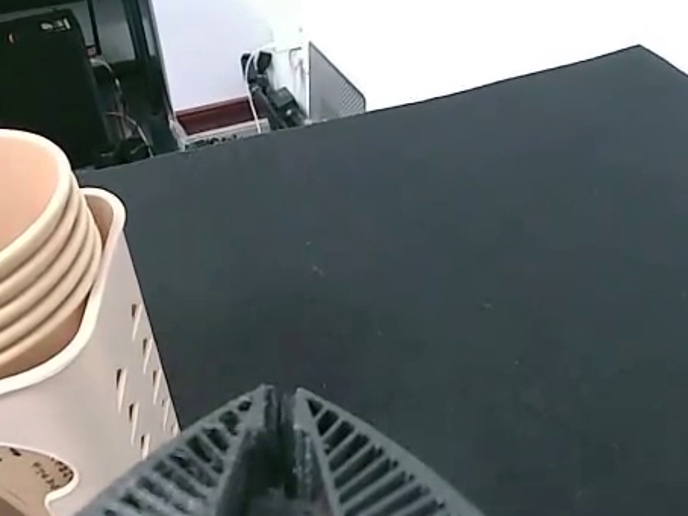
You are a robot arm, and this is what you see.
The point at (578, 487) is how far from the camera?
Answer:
300 mm
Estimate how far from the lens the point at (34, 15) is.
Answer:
1518 mm
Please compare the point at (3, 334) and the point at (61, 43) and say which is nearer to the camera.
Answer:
The point at (3, 334)
